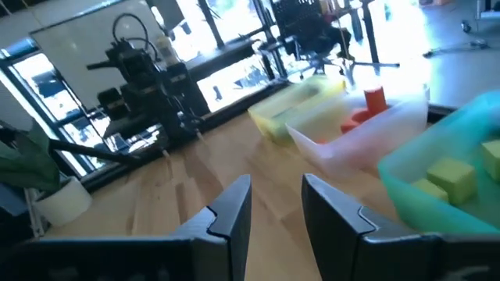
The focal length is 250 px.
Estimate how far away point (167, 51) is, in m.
1.04
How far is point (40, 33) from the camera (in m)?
1.51
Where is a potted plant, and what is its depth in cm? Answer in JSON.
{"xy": [47, 179], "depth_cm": 55.4}
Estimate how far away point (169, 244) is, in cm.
3.5
